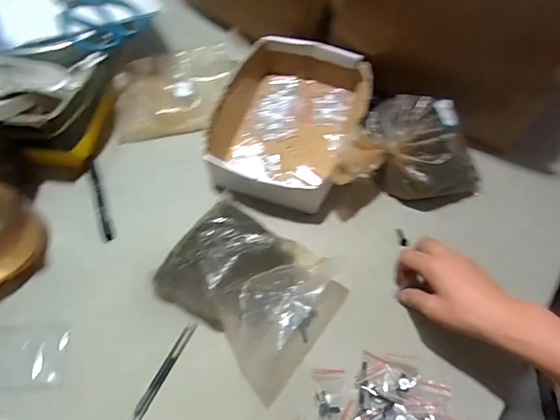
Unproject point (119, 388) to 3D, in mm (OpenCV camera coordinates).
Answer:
(-182, 203, 451)

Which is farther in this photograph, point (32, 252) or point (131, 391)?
point (32, 252)

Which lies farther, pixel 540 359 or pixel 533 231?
pixel 533 231

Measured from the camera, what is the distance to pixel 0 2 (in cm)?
53.8

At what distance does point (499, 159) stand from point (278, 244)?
0.35 m

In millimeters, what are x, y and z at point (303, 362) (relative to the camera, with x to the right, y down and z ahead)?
(27, 174, 450)

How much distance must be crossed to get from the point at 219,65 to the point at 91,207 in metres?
0.29

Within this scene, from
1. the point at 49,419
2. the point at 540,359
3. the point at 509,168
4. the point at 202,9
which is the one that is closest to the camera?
the point at 540,359

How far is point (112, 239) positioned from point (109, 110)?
196 mm

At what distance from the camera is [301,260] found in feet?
1.52

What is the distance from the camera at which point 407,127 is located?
493 millimetres

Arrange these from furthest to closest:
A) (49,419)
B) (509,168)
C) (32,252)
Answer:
(509,168) → (32,252) → (49,419)

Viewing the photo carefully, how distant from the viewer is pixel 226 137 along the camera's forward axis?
57.0cm

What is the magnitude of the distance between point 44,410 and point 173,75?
0.47m

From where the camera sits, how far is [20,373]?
17.58 inches

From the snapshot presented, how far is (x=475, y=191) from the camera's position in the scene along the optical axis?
0.55m

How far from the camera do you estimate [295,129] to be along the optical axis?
0.60 m

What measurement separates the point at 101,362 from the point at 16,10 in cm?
47.4

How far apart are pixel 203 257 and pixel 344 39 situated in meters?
0.37

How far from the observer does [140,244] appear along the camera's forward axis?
527 millimetres

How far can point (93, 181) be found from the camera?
1.813 ft

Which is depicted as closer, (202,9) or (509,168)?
(509,168)

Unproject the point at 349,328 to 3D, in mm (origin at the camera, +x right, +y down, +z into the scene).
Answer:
(82, 140, 465)
